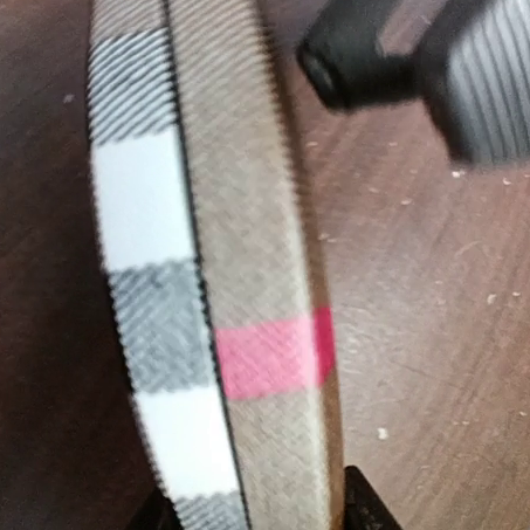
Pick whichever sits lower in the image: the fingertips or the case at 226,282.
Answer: the fingertips
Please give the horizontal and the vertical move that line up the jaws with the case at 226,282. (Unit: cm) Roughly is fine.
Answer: 0 cm left / 7 cm up
